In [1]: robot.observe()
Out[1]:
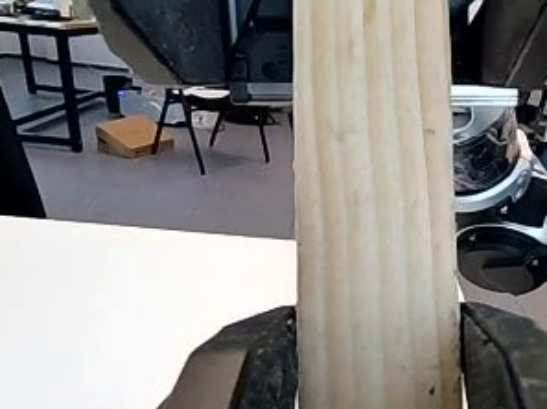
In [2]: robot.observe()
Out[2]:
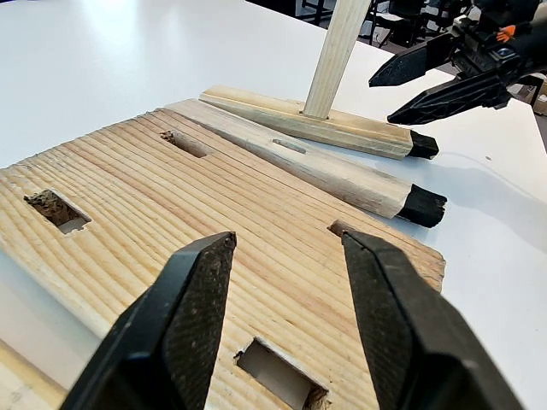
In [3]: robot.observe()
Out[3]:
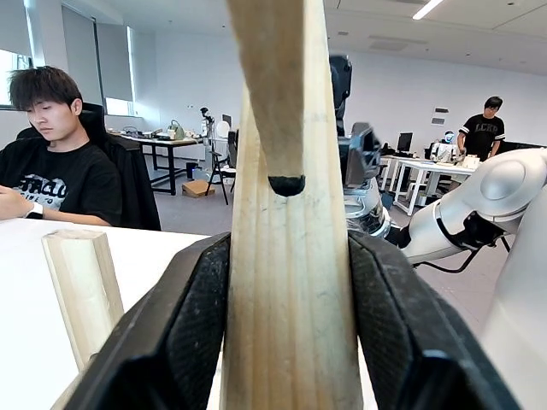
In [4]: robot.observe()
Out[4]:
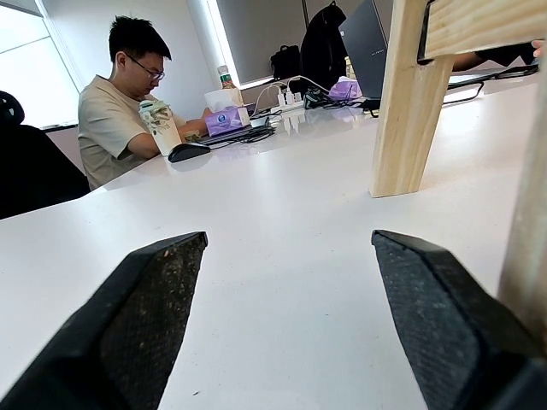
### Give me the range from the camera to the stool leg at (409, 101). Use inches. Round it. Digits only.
7

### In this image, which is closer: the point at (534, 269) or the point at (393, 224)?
point at (534, 269)

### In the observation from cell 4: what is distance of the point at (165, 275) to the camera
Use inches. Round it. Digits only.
3

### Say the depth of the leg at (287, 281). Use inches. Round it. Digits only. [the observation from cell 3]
3

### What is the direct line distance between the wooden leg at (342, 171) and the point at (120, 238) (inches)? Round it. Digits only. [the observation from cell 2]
6

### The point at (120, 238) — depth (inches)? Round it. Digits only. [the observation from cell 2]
5

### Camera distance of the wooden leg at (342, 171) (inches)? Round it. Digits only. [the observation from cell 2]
8

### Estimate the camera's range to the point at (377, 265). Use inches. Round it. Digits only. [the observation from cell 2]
3

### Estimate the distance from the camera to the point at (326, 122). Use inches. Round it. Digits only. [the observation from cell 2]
10

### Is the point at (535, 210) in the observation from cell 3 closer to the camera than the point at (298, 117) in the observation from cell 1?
No.

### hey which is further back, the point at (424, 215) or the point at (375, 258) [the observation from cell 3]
point at (424, 215)

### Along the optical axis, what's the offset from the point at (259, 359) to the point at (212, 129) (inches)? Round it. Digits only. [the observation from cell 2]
4

